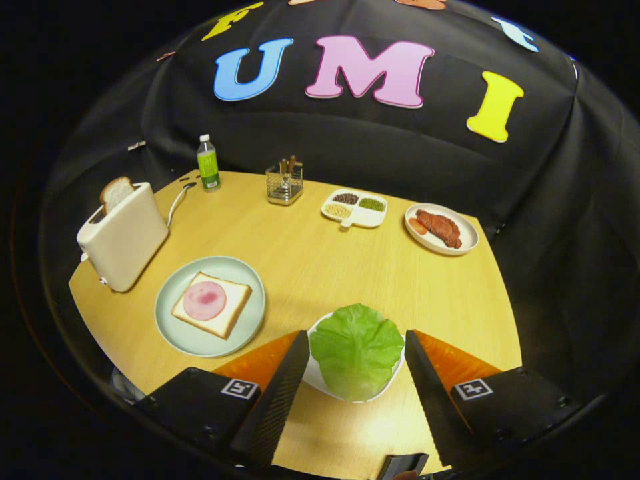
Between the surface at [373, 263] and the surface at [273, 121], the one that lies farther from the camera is the surface at [273, 121].
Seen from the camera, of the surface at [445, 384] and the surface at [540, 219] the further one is the surface at [540, 219].
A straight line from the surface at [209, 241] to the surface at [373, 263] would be 36.9 cm long.
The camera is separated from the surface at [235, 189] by 66.1 cm.
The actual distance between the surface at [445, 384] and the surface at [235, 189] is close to 73.3 cm.
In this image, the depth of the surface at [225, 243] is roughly 45.7 cm.
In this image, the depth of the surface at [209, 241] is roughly 46.2 cm.
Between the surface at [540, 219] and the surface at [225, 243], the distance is 100.1 cm.
